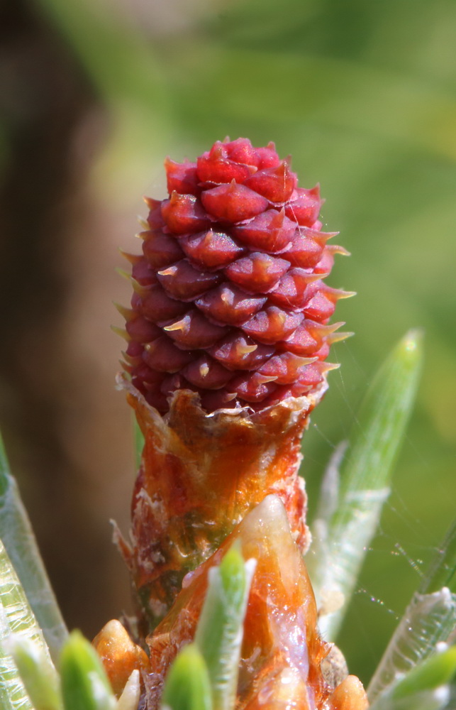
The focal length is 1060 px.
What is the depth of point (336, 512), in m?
0.038
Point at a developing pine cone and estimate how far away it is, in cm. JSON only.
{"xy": [232, 285], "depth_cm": 3.1}
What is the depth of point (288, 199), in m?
0.032
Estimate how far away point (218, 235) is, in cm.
3.1
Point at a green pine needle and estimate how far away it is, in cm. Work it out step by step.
Location: (364, 478)
Opposite edges: (322, 631), (411, 331)
Apparent size = √((411 - 322)² + (631 - 331)²) = 313 px
Actual size ≈ 1.1 cm
Distance = focal length × actual size / apparent size = 1060 × 1.1 / 313 = 3.7 cm
